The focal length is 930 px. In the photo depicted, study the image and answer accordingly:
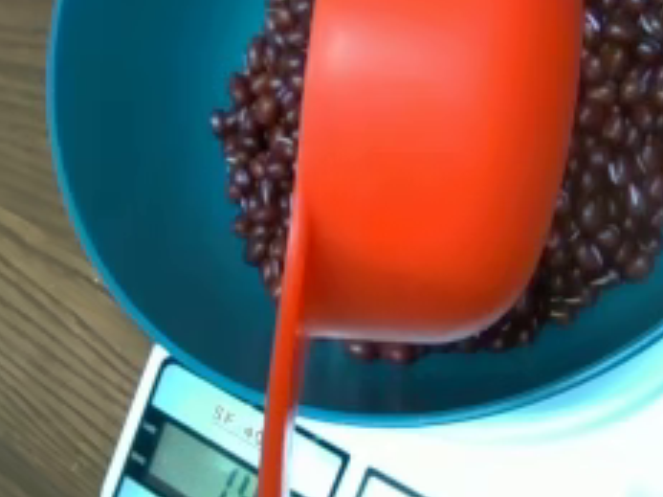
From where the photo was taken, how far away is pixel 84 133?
0.218 metres

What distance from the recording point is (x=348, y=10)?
9.9cm

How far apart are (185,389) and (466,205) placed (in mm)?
193

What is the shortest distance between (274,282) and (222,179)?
0.117 feet

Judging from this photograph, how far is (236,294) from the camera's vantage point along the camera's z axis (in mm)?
223

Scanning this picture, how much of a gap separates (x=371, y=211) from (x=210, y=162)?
0.503 ft

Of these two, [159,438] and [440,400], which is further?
[159,438]

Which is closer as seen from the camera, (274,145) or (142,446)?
(274,145)

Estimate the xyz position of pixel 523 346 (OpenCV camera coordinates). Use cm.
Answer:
(4.4, 2.2, 21.3)

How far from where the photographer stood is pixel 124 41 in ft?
0.761

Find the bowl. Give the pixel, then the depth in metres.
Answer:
(136, 7), 0.233 metres

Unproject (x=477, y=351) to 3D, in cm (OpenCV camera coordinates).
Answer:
(3.4, 2.4, 21.7)

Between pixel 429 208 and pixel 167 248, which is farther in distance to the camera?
pixel 167 248

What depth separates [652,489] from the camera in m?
0.222

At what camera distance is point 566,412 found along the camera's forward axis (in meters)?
0.223

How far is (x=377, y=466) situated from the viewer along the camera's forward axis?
25.0 cm

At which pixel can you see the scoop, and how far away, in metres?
(434, 96), 0.099 metres

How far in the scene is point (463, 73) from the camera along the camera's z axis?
3.92 inches
